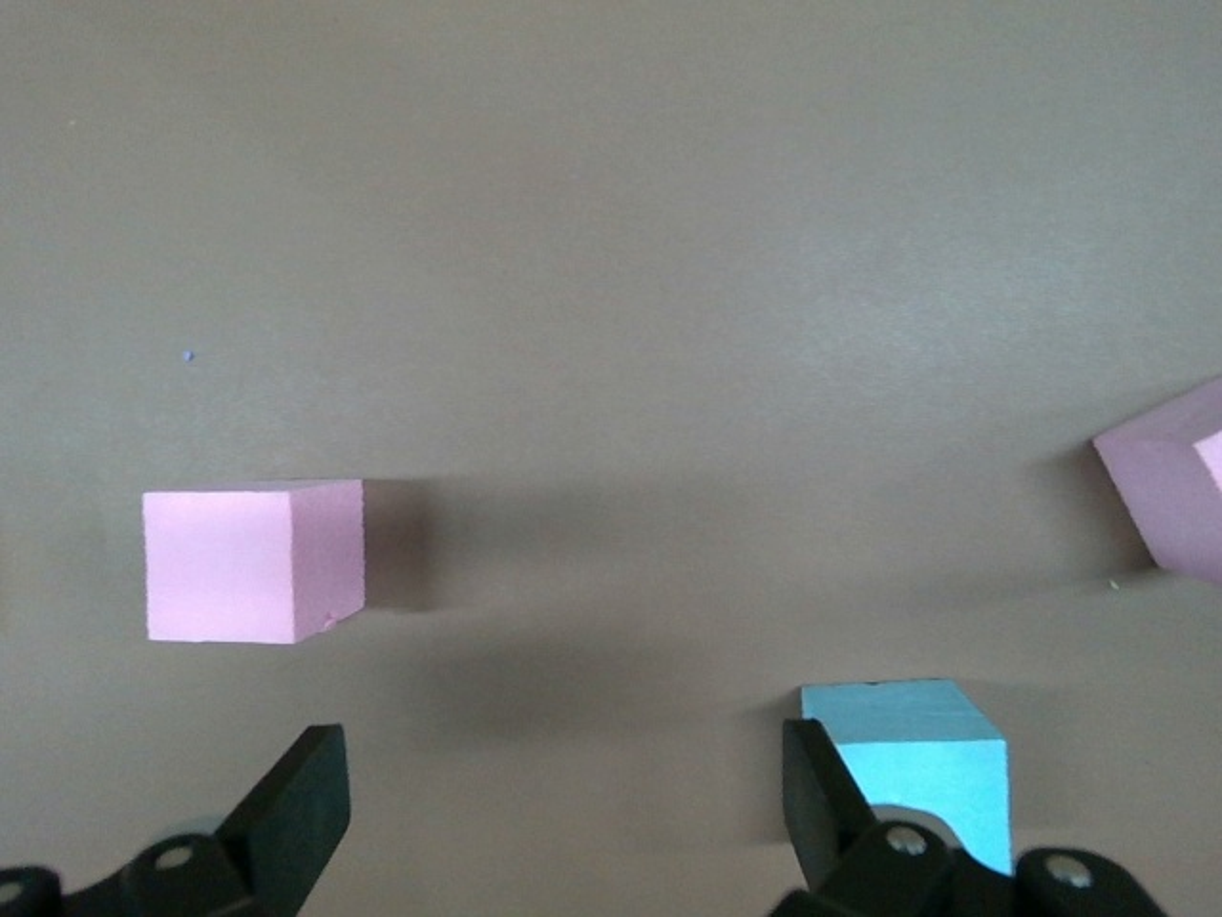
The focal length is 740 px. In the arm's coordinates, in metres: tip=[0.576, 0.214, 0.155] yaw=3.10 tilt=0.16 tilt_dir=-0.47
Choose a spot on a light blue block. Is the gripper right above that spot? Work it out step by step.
Light blue block: pixel (919, 746)
Going straight down, the gripper lands at: (641, 580)
Gap right in the image ≈ 0.103 m
Gap up in the image ≈ -0.047 m
Image right, in the arm's axes = (cos(yaw), sin(yaw)) = (cos(3.10), sin(3.10)) = (-0.999, 0.042)
Image up, in the arm's axes = (-sin(yaw), cos(yaw)) = (-0.042, -0.999)
Move = gap right × image right + gap up × image up = 0.103 × (-0.999, 0.042) + (-0.047) × (-0.042, -0.999) = (-0.101, 0.051) m
Goal = tip + move = (0.576, 0.214) + (-0.101, 0.051) = (0.475, 0.265) m
Length of the move = √((-0.101)² + 0.051²) = 0.113 m
Lined up (within 0.02 m)? 0.113 ≥ 0.02, so no
